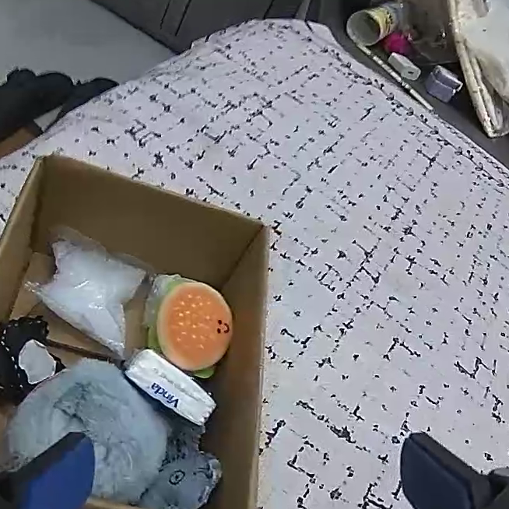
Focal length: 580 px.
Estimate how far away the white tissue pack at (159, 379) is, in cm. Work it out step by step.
True size ≈ 5.4 cm
Edges: (130, 358), (210, 416)
Apparent size = √((210 - 130)² + (416 - 358)²) = 99 px
Depth = focal length · true size / apparent size = 580 · 5.4 / 99 = 31.6 cm
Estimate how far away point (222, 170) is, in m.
0.523
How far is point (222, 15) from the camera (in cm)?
133.4
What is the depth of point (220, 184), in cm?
51.8
